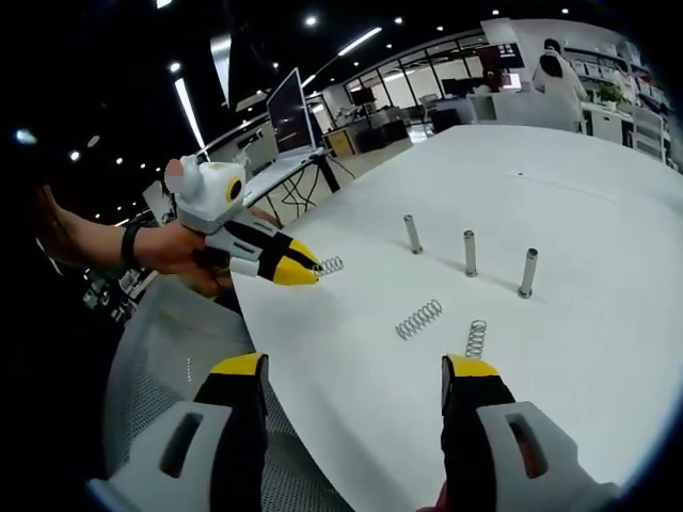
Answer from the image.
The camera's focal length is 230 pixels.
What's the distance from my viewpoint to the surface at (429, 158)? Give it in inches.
The photo places the surface at (429, 158) at a depth of 24.9 inches.

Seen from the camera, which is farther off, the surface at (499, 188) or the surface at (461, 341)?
Of the surface at (499, 188) and the surface at (461, 341), the more distant from the viewpoint is the surface at (499, 188).

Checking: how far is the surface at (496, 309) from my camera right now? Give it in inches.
The distance between the lens and the surface at (496, 309) is 7.7 inches.

